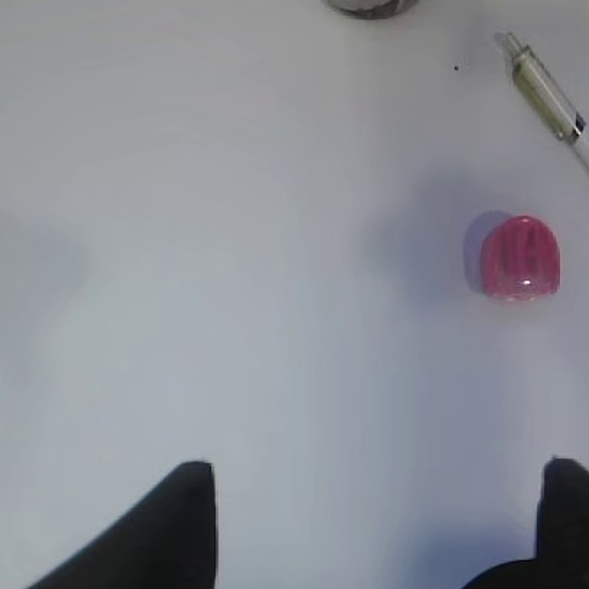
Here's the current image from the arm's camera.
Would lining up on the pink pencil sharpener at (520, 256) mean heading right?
yes

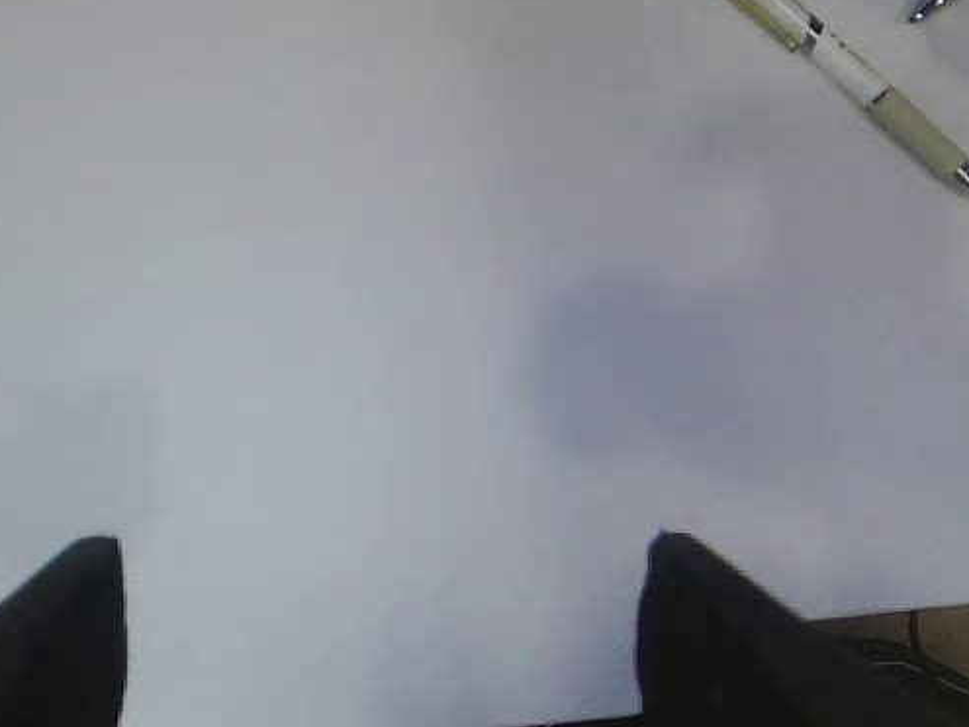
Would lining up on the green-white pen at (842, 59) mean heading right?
yes

